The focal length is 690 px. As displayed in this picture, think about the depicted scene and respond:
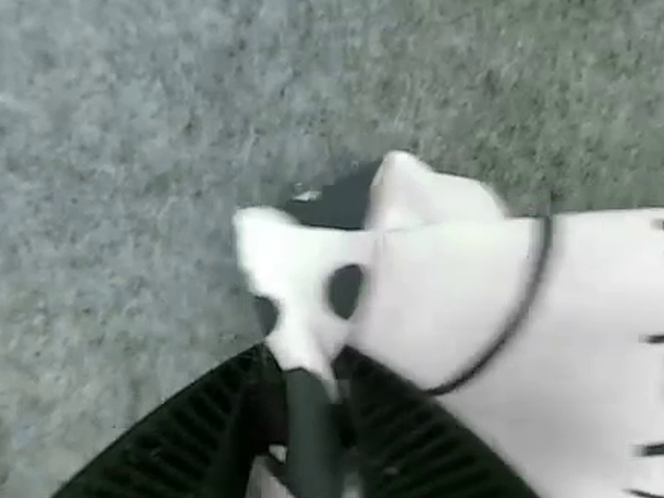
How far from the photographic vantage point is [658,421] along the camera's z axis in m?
0.13

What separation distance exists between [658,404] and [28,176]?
0.396 feet

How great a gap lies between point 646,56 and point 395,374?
0.09 meters

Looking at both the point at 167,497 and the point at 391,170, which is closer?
the point at 167,497

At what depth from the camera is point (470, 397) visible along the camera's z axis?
0.420 ft

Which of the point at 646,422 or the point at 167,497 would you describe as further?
the point at 646,422

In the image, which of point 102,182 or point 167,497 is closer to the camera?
point 167,497

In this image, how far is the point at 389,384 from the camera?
0.390ft

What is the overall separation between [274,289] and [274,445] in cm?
2.8

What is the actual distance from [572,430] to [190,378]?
0.07 meters

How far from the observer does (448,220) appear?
0.13 meters

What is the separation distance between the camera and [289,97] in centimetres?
13.1

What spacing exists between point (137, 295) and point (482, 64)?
8.1cm

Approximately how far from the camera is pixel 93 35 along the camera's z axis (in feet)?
0.40

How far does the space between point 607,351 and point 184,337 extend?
0.255 feet

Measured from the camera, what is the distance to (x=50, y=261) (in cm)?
12.5

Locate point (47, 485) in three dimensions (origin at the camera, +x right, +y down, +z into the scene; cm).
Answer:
(-5.3, 4.4, 12.8)

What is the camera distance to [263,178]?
0.432ft

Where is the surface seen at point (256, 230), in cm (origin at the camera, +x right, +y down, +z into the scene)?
(-1.4, -0.3, 12.6)

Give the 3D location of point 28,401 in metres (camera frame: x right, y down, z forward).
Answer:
(-0.056, 0.028, 0.128)

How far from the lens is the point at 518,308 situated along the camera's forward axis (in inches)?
4.92
